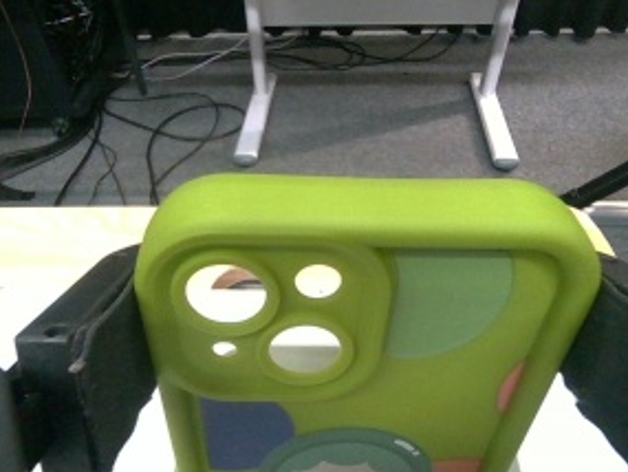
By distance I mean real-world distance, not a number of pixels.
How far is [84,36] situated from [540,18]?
170.2 cm

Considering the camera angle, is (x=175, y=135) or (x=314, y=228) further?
(x=175, y=135)

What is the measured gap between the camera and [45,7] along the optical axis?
4.640 feet

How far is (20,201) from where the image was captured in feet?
4.37

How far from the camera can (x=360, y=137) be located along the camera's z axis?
1.54m

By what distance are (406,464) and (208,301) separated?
20.7 cm

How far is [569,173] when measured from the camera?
1.41m

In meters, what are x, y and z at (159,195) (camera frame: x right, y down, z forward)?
(-0.442, -0.116, 1.365)

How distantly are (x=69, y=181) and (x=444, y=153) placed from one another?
1.13 meters

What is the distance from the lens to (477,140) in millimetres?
1516

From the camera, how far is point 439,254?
0.07m

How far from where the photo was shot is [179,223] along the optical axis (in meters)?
0.07

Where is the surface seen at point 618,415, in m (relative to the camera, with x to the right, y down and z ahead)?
(0.048, 0.029, 0.076)

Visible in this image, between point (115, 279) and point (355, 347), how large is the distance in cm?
4.1

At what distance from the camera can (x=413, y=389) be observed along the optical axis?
0.09m

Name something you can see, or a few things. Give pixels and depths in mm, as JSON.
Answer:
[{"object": "phone case", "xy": [369, 345], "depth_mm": 80}]

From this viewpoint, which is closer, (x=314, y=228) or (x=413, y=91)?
(x=314, y=228)

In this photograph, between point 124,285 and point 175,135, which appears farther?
point 175,135
